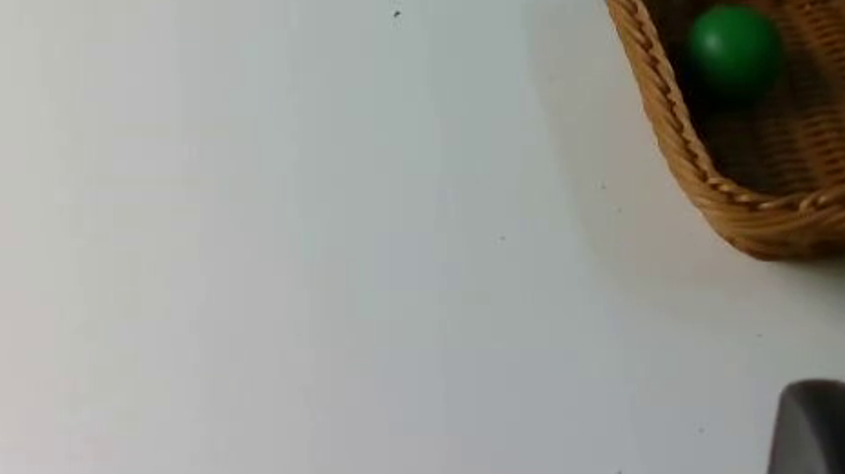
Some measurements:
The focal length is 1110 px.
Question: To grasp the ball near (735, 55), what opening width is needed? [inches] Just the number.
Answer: 1.7

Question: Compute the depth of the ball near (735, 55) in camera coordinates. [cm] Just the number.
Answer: 48.8

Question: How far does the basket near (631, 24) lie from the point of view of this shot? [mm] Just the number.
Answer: 475

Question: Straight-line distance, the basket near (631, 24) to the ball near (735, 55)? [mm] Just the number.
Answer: 51

